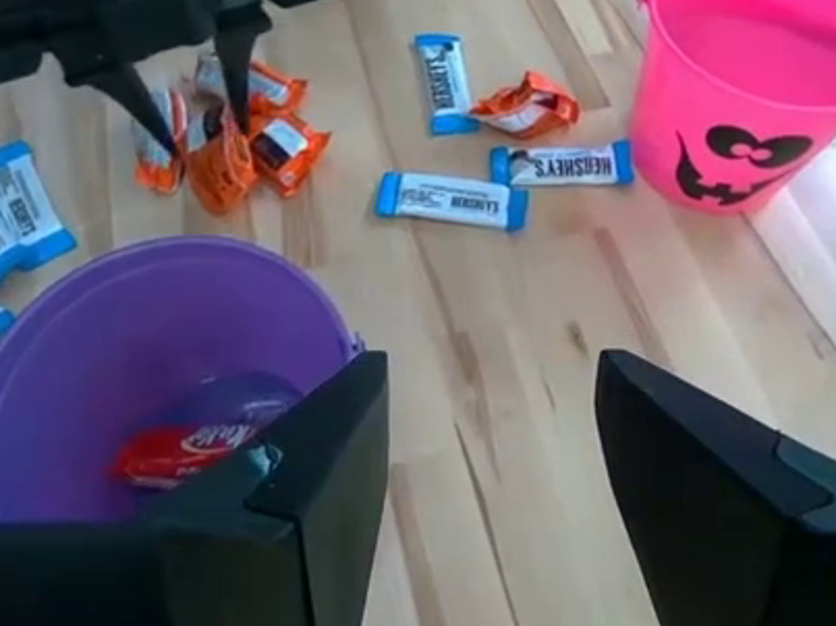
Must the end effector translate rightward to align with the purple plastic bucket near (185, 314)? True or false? False
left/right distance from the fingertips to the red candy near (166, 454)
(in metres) Approximately 0.150 metres to the left.
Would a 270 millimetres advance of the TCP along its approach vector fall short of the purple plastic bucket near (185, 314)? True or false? False
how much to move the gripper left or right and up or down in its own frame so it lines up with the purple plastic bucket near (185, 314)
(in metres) It's 0.135 metres to the left and 0.075 metres down.
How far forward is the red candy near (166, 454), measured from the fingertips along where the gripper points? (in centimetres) Around 18.3 centimetres forward.
